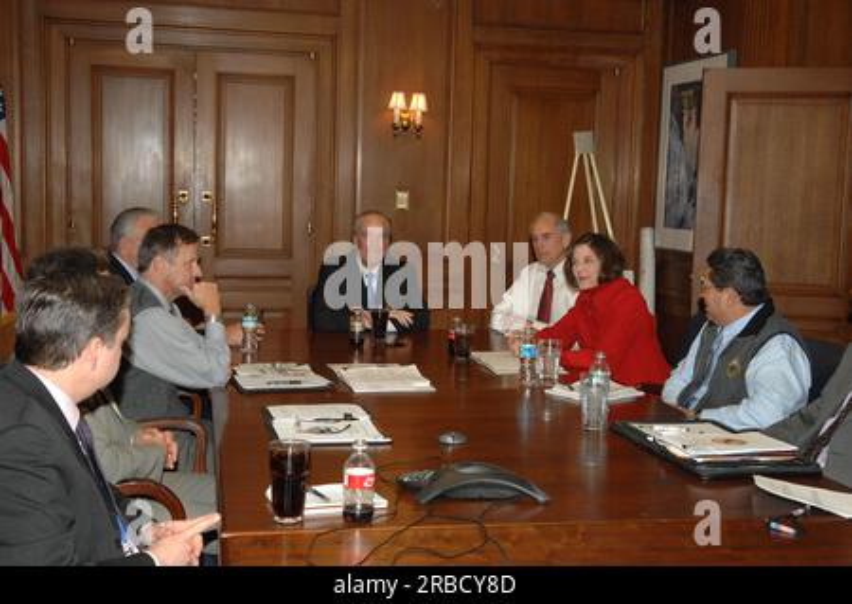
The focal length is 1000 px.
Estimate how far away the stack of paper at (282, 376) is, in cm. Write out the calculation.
Edges: (234, 382), (328, 379)
Real size ≈ 31.5 cm
Apparent size = sqrt((328 - 234)^2 + (382 - 379)^2) = 94 px
Depth = focal length * real size / apparent size = 1000 * 31.5 / 94 = 335.1 cm
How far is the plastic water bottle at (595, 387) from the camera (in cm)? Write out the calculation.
Edges: (598, 351), (592, 431)
Real size ≈ 22.4 cm
Apparent size = sqrt((598 - 592)^2 + (431 - 351)^2) = 80 px
Depth = focal length * real size / apparent size = 1000 * 22.4 / 80 = 280.0 cm
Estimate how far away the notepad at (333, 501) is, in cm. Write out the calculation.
Edges: (267, 503), (387, 499)
Real size ≈ 24.1 cm
Apparent size = sqrt((387 - 267)^2 + (503 - 499)^2) = 120 px
Depth = focal length * real size / apparent size = 1000 * 24.1 / 120 = 200.8 cm
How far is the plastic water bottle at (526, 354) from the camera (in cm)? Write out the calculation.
Edges: (527, 327), (528, 387)
Real size ≈ 20.4 cm
Apparent size = sqrt((528 - 527)^2 + (387 - 327)^2) = 60 px
Depth = focal length * real size / apparent size = 1000 * 20.4 / 60 = 340.0 cm
